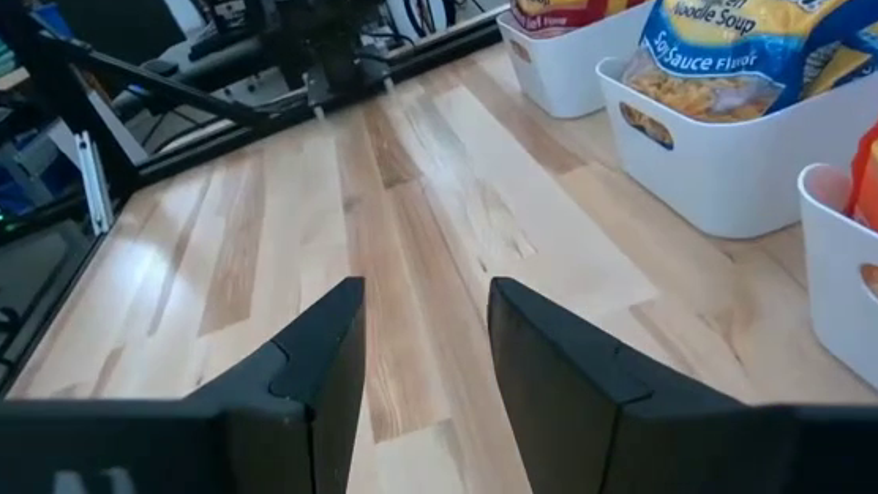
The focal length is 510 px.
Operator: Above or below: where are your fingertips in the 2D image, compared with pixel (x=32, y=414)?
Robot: Above
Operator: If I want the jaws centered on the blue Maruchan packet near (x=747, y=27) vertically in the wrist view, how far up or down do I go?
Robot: Up by 54 mm
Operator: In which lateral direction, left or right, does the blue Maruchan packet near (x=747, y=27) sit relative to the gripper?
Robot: Right
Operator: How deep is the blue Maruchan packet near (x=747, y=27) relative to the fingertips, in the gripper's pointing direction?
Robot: Roughly 171 mm
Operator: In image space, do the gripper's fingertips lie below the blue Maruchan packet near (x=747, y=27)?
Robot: Yes
